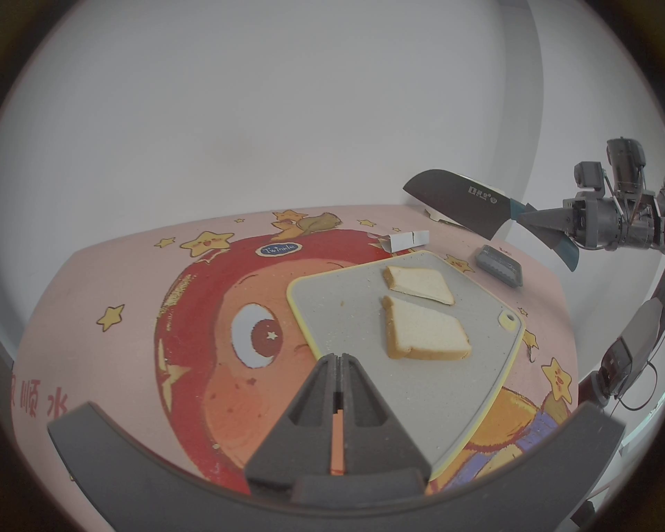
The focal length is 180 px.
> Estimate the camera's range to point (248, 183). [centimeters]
Roughly 33.0 centimeters.
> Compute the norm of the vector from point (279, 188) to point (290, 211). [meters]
Roughly 0.058 meters in a straight line.
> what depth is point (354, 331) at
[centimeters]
That's 14.7 centimeters.
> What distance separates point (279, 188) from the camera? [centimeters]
About 37.3 centimeters.
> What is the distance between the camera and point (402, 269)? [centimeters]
It's 21.7 centimeters away.
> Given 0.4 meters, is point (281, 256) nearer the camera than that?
yes
